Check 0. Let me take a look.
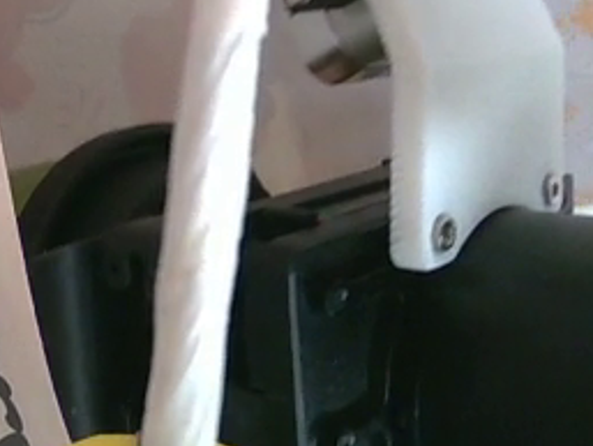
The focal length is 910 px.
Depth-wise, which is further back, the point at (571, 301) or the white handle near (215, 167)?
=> point at (571, 301)
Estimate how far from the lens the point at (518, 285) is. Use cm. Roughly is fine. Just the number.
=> 15
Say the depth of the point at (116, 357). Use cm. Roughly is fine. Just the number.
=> 15
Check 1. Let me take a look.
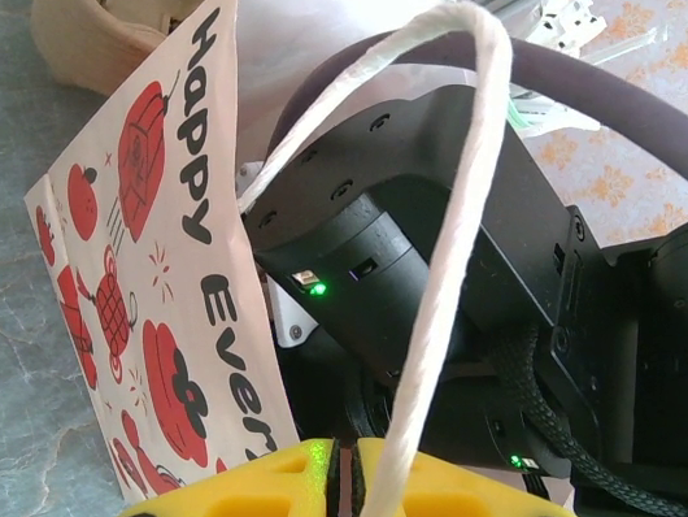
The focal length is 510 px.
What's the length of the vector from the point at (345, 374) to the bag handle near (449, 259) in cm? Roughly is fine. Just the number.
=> 14
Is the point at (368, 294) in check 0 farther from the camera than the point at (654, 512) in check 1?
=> Yes
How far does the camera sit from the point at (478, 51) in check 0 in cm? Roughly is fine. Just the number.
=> 16
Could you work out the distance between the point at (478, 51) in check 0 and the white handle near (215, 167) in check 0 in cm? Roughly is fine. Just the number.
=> 10
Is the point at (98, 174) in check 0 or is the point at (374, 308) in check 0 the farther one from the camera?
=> point at (98, 174) in check 0
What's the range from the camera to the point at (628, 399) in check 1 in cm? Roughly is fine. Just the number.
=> 13
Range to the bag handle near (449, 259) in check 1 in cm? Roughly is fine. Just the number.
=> 7
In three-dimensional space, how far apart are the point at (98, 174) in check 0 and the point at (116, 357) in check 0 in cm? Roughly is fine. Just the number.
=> 6
